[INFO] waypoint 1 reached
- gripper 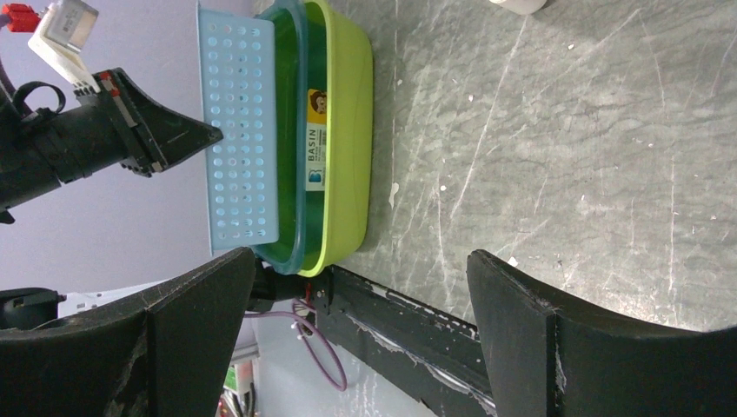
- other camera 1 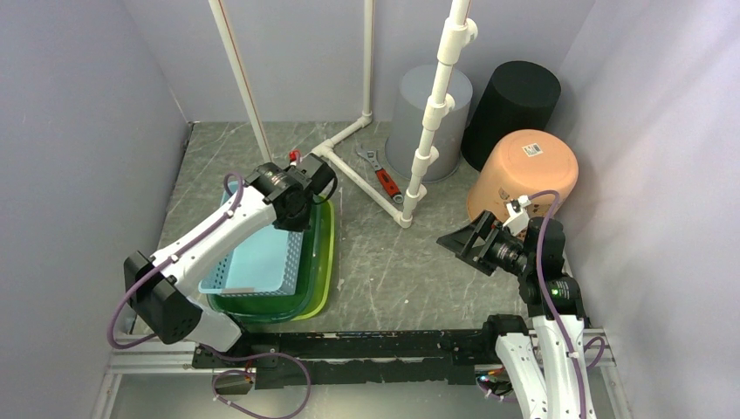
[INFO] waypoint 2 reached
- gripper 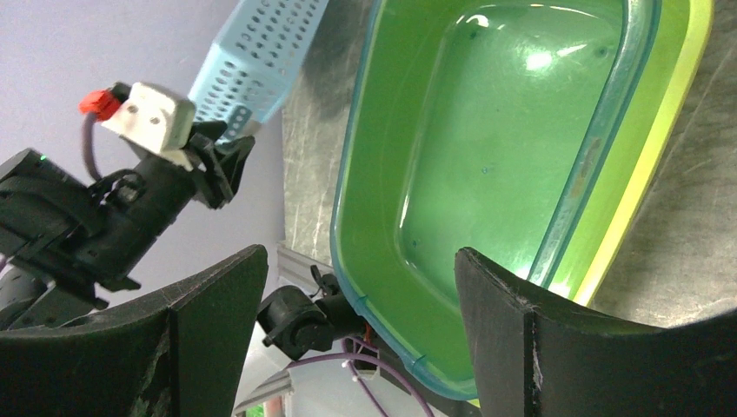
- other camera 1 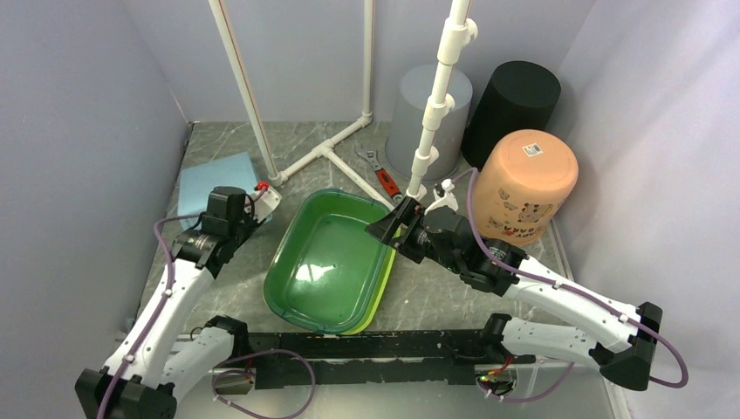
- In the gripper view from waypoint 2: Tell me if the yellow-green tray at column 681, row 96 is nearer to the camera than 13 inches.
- yep
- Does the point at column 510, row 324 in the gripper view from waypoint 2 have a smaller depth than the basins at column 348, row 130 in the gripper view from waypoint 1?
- yep
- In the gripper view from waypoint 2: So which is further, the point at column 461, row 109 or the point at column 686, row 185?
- the point at column 461, row 109
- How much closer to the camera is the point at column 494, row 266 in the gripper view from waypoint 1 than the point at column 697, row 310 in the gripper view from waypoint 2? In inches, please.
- 5.5 inches
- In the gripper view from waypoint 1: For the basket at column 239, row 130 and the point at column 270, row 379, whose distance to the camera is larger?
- the point at column 270, row 379
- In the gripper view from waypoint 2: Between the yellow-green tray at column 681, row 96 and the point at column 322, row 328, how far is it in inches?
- 16.8 inches
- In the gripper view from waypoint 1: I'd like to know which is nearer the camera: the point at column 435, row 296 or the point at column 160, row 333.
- the point at column 160, row 333
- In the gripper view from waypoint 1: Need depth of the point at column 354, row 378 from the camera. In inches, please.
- 21.9 inches
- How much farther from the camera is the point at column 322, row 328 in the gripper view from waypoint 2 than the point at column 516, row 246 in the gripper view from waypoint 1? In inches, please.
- 5.9 inches
